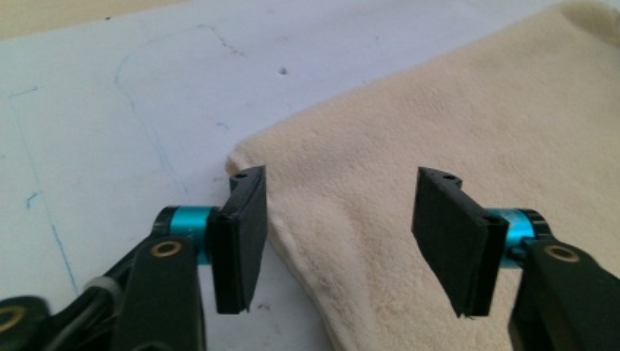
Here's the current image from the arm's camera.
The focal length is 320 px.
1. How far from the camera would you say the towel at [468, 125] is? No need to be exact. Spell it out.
Twenty centimetres.
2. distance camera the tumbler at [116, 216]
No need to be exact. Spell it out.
No tumbler in view.
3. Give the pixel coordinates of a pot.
Pot not visible.
